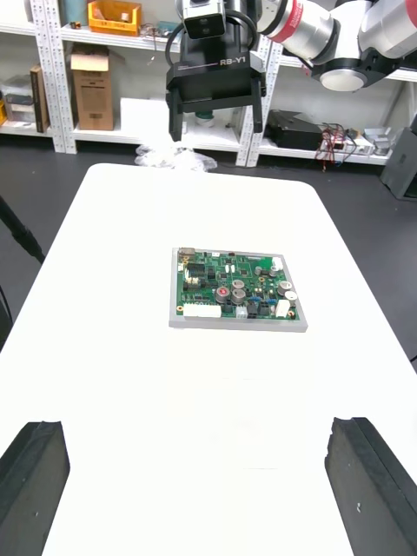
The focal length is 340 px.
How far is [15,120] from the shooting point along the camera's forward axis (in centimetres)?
227.6

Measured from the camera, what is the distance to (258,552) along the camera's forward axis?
0.371m

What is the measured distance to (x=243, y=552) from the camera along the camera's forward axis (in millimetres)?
370

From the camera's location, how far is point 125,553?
348 mm

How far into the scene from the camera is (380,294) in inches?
70.06

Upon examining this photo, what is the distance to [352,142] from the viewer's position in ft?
9.006

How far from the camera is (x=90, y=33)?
1917mm
